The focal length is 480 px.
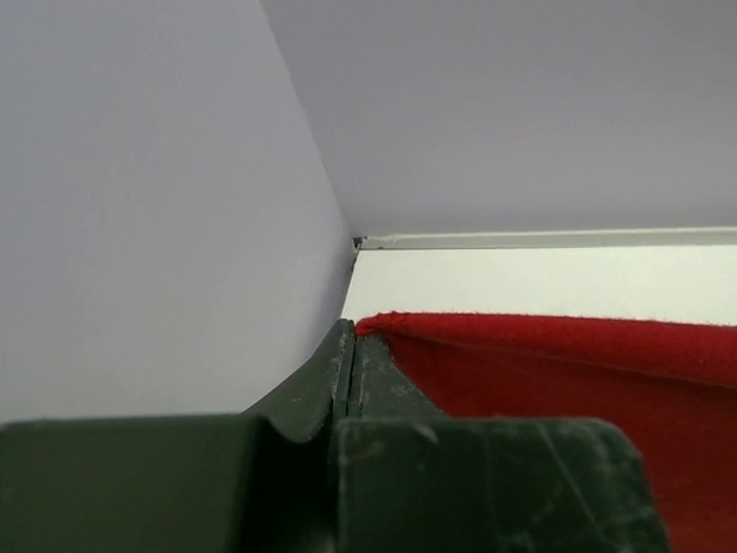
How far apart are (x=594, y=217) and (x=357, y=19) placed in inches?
17.19

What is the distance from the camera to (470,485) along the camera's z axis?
3.1 cm

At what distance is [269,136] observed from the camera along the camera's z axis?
59.0 cm

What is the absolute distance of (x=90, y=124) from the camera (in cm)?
35.0

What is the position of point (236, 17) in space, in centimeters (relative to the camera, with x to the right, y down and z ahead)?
(-14.3, -27.9, 52.1)

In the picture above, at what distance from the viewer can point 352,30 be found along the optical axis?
0.574 meters

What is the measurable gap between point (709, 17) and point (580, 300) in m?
0.345

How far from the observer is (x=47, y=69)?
0.318 m

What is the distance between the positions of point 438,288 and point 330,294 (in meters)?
0.172

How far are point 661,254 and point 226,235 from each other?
0.576 m

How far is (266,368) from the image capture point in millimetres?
585

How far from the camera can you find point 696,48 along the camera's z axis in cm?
50.8

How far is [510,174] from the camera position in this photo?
685 mm

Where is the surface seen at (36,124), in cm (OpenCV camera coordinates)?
(-21.4, -9.8, 31.2)

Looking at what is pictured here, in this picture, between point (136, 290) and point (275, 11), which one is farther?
point (275, 11)

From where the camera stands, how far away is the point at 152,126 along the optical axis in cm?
40.7

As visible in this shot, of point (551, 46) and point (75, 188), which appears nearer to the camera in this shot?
point (75, 188)

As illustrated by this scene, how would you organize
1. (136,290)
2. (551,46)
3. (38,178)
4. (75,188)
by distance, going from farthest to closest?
(551,46), (136,290), (75,188), (38,178)

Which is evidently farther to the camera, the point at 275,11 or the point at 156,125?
the point at 275,11

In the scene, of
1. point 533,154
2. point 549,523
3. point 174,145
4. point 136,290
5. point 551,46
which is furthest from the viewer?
point 533,154

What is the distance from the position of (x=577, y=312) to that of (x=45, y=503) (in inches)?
26.45

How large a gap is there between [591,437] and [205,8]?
21.46 inches

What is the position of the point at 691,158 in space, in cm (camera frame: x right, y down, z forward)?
(41.6, -15.2, 60.4)
